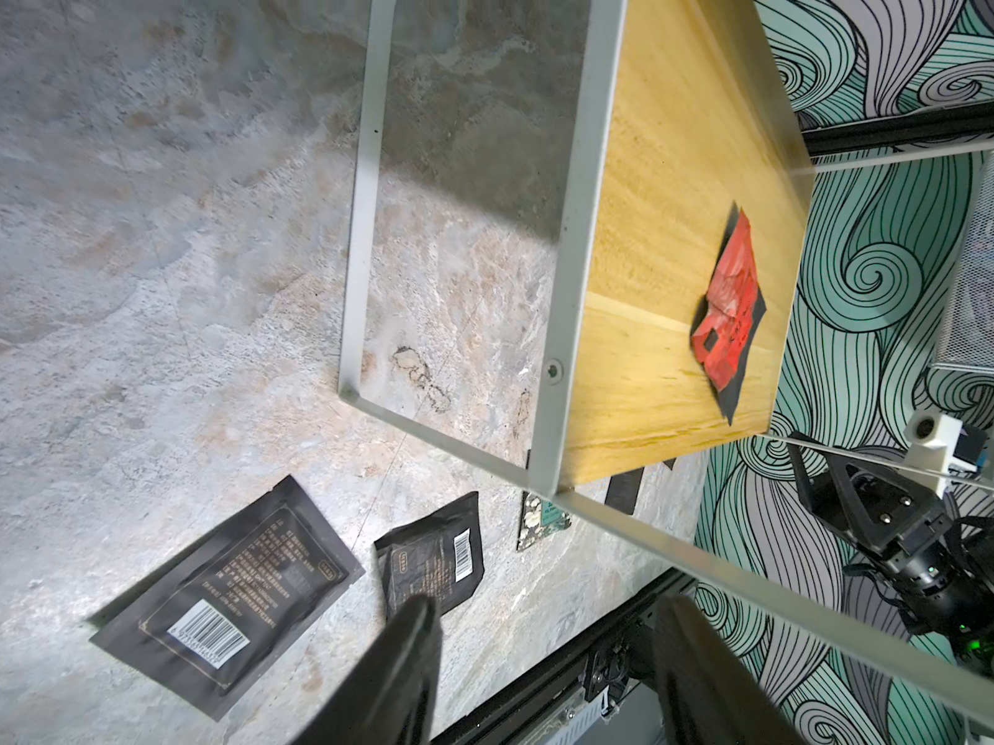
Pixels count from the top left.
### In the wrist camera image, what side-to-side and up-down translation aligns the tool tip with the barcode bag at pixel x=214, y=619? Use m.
0.164 to the left; 0.103 down

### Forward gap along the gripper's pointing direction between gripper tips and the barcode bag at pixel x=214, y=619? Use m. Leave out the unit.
0.071

